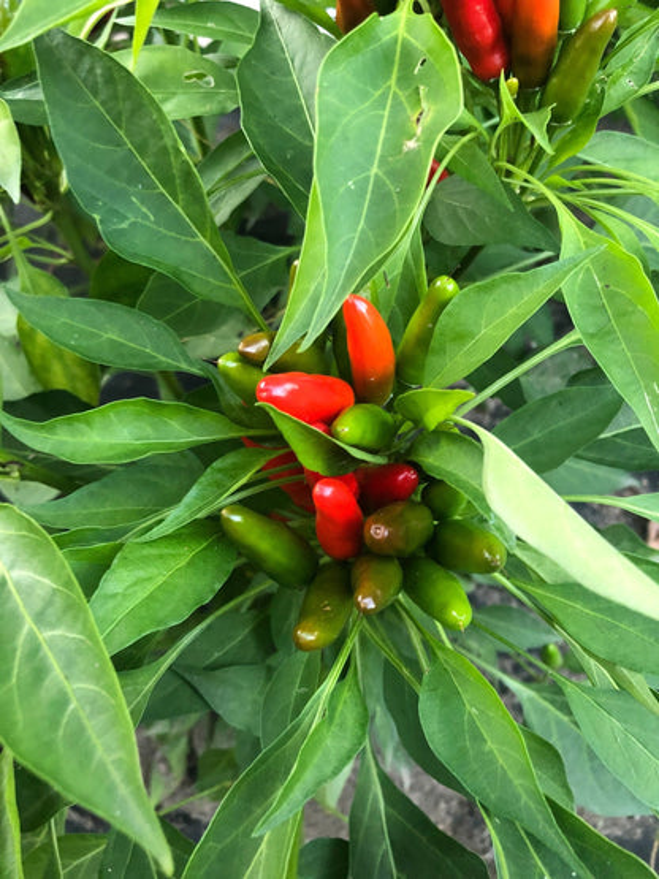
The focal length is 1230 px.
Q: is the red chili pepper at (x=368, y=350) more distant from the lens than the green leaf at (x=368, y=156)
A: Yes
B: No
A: A
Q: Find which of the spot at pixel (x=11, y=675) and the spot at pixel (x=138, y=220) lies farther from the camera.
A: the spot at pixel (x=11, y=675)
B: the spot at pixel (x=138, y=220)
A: B
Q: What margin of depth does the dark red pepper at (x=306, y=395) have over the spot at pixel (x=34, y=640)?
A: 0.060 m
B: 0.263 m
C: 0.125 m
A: A
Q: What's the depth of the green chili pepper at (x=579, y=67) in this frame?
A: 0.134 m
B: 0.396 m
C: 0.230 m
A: B
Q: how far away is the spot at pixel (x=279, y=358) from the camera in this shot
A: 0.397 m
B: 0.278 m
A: A
